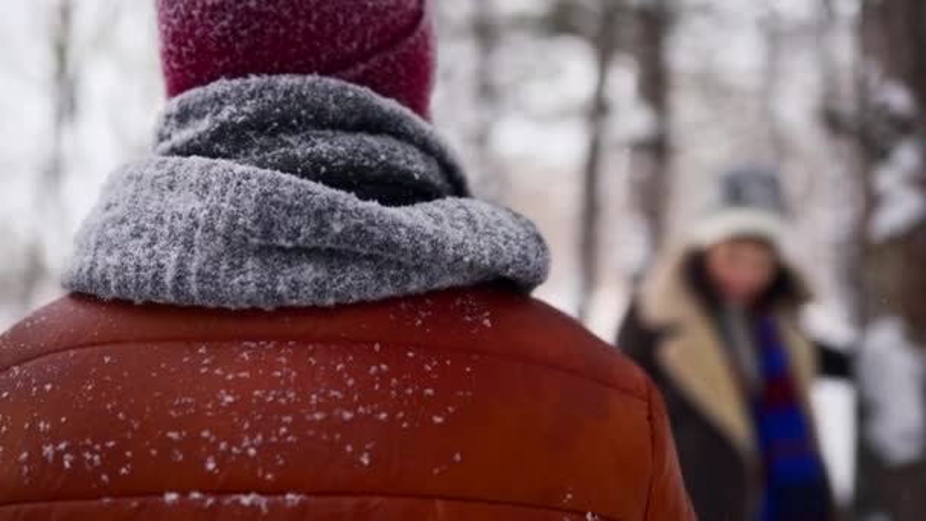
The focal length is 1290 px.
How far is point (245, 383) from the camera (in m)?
0.913
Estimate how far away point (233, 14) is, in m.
0.932
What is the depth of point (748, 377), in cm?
130.4
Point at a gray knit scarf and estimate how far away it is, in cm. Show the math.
Pixel: (293, 204)
Edges: (96, 204), (530, 223)
Span in the image = √((530 − 96)² + (223 − 204)²) = 434 px
Real span ≈ 31.0 cm
Depth = focal length × real span / span in the image = 1290 × 31.0 / 434 = 92.1 cm
